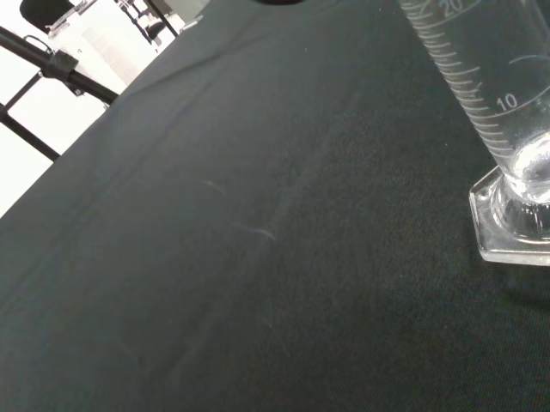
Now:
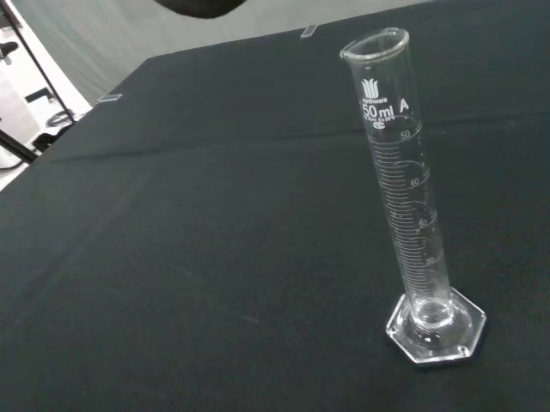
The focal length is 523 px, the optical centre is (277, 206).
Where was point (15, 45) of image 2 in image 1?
[162, 25]
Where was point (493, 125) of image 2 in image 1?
out of view
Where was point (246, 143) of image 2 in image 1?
[309, 18]
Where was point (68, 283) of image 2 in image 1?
[95, 216]
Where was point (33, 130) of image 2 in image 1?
hidden
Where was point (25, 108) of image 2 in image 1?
hidden
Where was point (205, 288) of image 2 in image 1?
[221, 199]
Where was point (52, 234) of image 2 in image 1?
[102, 167]
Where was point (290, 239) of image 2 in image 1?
[338, 114]
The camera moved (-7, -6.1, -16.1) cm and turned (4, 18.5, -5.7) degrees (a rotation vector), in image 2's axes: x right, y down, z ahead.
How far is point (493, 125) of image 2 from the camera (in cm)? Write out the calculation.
Match in image 1: out of view, so can't triangulate
Depth: about 49.3 cm
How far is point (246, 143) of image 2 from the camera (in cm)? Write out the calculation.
Match in image 1: (309, 18)
Lens distortion: small
Corrected for the turn = (309, 18) rotated by (-4, -18.5, 5.7) degrees = (156, 50)
Shift in y = 50 - 143 = -93 px
Pixels from centre = 50 - 206 = -156 px
Depth = (focal length * move down - pixels from centre * move ahead) / shift = (523 * (-6.1) - (-156) * (-16.1)) / (-93) = (-3190.3 - 2511.6) / (-93) = -5701.9 / (-93) = 61.3 cm
